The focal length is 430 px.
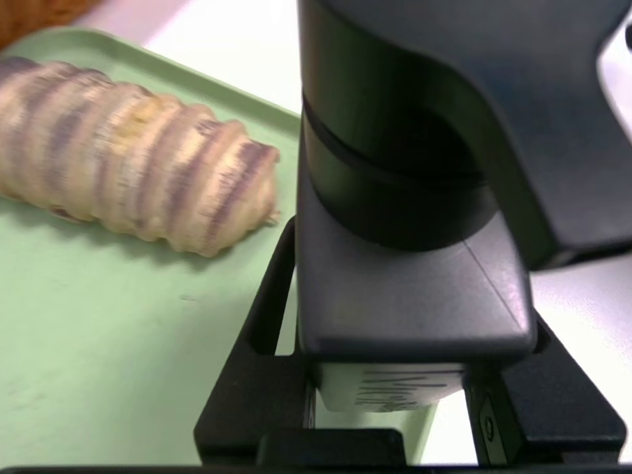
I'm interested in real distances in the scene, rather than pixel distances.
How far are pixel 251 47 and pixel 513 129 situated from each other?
0.259 metres

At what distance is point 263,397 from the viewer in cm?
7.7

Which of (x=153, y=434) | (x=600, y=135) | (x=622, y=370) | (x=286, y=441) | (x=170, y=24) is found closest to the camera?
(x=600, y=135)

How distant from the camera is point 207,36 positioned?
27.0cm

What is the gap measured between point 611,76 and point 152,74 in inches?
11.71

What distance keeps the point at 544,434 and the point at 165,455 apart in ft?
0.464

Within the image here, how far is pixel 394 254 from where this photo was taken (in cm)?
7.2

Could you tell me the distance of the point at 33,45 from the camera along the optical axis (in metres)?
0.241

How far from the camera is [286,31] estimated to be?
0.907 feet

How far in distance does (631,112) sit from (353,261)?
0.288 m

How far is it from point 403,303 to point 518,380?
1.14 inches

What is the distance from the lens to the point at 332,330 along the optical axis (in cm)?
6.9

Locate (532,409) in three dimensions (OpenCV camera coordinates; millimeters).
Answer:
(38, 30, 71)

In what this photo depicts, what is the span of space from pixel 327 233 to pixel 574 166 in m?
0.042

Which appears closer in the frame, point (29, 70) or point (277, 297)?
point (277, 297)

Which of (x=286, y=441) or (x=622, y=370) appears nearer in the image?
(x=286, y=441)

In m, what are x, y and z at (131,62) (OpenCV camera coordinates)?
(-0.105, -0.100, 0.248)

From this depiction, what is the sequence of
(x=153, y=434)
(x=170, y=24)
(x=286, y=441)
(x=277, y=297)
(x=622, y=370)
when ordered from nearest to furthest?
(x=286, y=441), (x=277, y=297), (x=153, y=434), (x=622, y=370), (x=170, y=24)

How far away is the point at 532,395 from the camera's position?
73 millimetres

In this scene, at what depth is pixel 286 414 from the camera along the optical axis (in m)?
0.074

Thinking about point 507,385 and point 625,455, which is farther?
point 625,455

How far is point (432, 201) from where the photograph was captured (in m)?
0.060

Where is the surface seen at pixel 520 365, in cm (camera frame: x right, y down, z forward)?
(4.0, 2.5, 7.9)
